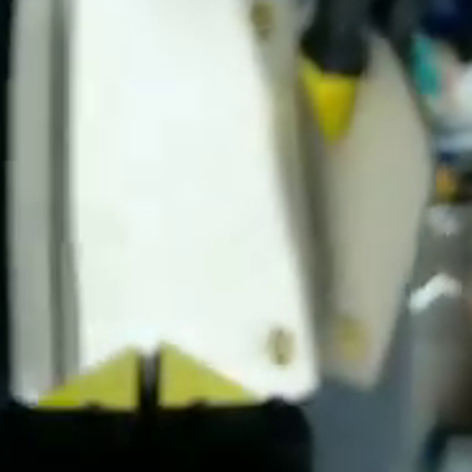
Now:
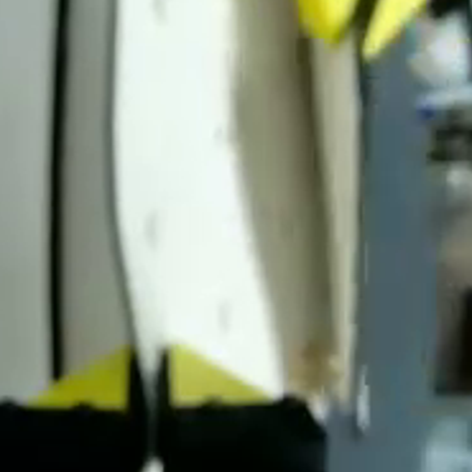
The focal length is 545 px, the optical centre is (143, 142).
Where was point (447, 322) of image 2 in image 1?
[469, 366]
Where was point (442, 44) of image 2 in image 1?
[467, 87]
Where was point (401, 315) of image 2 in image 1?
hidden
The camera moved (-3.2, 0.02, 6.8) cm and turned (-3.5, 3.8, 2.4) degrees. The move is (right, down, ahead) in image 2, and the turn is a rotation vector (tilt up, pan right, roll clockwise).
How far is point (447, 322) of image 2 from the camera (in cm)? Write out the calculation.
Match in image 1: (469, 366)
Lens distortion: too large to triangulate
Estimated depth: about 346.4 cm
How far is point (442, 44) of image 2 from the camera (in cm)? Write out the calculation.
Match in image 1: (467, 87)
Lens distortion: too large to triangulate
Estimated depth: about 230.1 cm
